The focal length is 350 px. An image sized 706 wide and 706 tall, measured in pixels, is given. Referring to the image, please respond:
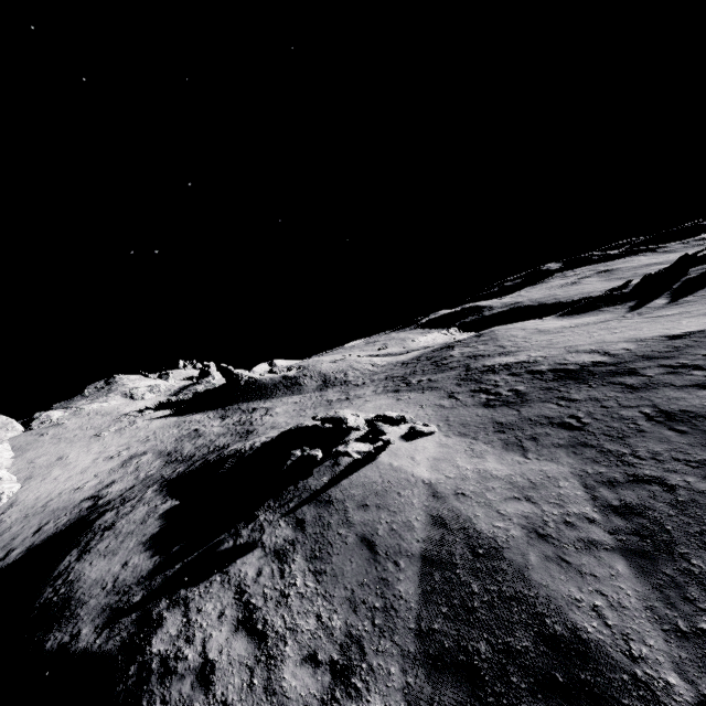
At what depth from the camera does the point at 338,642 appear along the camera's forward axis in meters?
6.98

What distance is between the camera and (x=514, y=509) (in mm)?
8742

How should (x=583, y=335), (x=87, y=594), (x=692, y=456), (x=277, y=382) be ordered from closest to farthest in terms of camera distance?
(x=692, y=456), (x=87, y=594), (x=583, y=335), (x=277, y=382)

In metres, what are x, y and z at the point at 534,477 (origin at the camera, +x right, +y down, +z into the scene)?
(4.99, 3.41, 9.71)

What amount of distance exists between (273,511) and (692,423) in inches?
490

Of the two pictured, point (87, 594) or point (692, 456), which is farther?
point (87, 594)

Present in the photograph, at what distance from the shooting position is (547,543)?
24.7ft

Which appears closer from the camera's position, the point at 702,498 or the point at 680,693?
the point at 680,693

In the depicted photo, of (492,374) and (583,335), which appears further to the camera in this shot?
(583,335)

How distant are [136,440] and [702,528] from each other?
4029 centimetres

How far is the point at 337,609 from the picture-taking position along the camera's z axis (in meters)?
7.69

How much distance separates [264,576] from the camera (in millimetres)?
8852

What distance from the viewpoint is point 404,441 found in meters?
14.0

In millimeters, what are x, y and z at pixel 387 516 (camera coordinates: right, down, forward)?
(971, 4579, 9867)

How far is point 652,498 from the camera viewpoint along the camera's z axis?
775 centimetres

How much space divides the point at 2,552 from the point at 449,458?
23.0 m

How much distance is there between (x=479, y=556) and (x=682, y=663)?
3336 millimetres

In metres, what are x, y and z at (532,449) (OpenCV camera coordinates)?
(5.67, 3.05, 11.16)

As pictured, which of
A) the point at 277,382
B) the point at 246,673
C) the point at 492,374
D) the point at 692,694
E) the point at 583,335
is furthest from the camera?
the point at 277,382

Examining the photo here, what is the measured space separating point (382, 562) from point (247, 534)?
4.33 meters

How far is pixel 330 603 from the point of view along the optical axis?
7.85m

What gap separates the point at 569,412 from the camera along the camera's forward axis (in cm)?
1260

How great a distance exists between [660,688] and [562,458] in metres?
5.94
